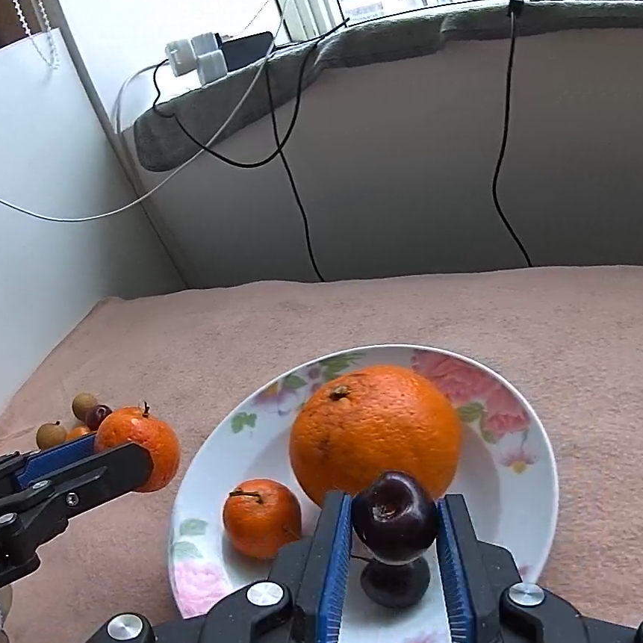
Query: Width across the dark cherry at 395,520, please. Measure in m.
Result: 0.020
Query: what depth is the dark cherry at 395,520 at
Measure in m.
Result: 0.111
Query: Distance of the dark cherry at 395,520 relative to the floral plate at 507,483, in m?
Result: 0.088
